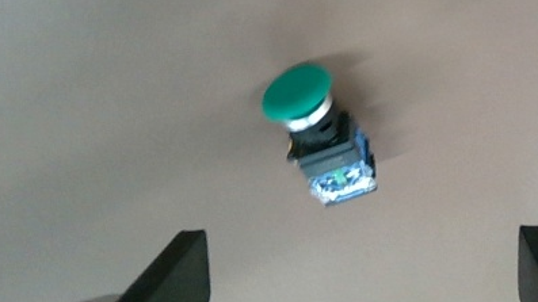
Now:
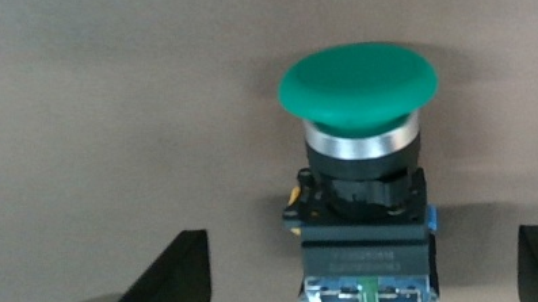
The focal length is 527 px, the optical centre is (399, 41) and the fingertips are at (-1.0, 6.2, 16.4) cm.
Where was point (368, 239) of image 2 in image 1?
[328, 155]
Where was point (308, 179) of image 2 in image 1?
[292, 140]
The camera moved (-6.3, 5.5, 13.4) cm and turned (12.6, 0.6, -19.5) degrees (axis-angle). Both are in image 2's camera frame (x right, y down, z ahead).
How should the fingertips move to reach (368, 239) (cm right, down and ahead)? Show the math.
Match in image 1: (328, 155)
Lens distortion: small
Corrected for the turn = (328, 155) rotated by (-12.6, -0.6, 19.5) degrees = (260, 248)
Disparity in x = 260 − 368 = -108 px
Pixels from centre = 260 − 399 = -139 px
Depth = (focal length × move right − pixels from centre × move ahead) ÷ disparity = (527 × (-6.3) − (-139) × 13.4) ÷ (-108) = (-3320.1 − (-1862.6)) ÷ (-108) = -1457.5 ÷ (-108) = 13.5 cm
Right of the camera = (x − centre x) × depth ÷ focal length = (368 − 399) × 13.5 ÷ 527 = -0.8 cm
Down from the camera = (y − centre y) × depth ÷ focal length = (239 − 41) × 13.5 ÷ 527 = 5.1 cm
Offset = (right, down, depth) − fingertips = (-0.8, 5.1, 13.5) − (-1.0, 6.2, 16.4) = (0.2, -1.1, -2.9) cm
Between the fingers? maybe
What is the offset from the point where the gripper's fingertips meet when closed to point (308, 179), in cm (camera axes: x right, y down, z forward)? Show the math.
Match in image 1: (292, 140)
Lens distortion: small
Corrected for the turn = (292, 140) rotated by (-12.6, -0.6, 19.5) degrees = (231, 219)
Disparity in x = 231 − 308 = -77 px
Pixels from centre = 231 − 399 = -168 px
Depth = (focal length × move right − pixels from centre × move ahead) ÷ disparity = (527 × (-6.3) − (-168) × 13.4) ÷ (-77) = (-3320.1 − (-2251.2)) ÷ (-77) = -1068.9 ÷ (-77) = 13.9 cm
Right of the camera = (x − centre x) × depth ÷ focal length = (308 − 399) × 13.9 ÷ 527 = -2.4 cm
Down from the camera = (y − centre y) × depth ÷ focal length = (179 − 41) × 13.9 ÷ 527 = 3.6 cm
Offset = (right, down, depth) − fingertips = (-2.4, 3.6, 13.9) − (-1.0, 6.2, 16.4) = (-1.4, -2.6, -2.5) cm
Between the fingers? no
